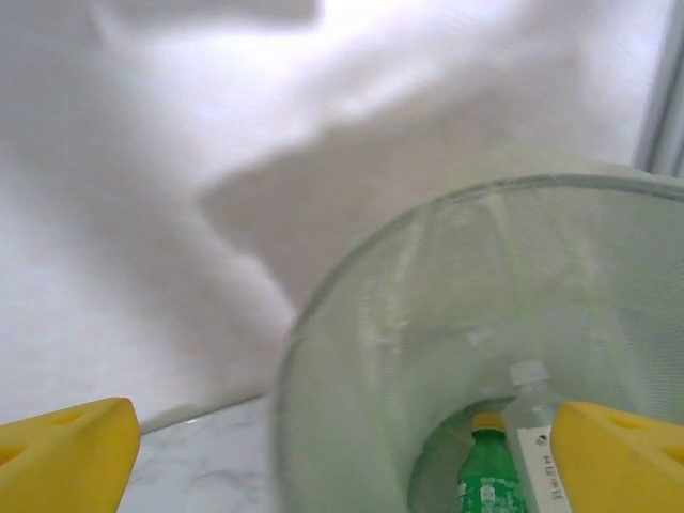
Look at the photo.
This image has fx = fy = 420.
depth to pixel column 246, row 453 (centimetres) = 49.0
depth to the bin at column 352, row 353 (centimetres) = 26.0
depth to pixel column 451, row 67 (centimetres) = 30.3
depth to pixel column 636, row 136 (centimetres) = 38.0
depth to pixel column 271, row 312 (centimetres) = 44.5
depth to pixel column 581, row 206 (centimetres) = 25.5
